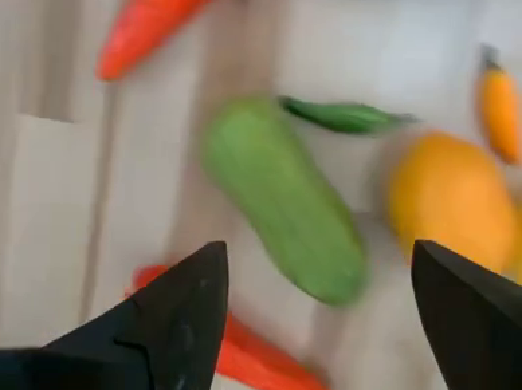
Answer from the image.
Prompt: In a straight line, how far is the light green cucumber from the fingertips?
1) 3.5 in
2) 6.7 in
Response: 1

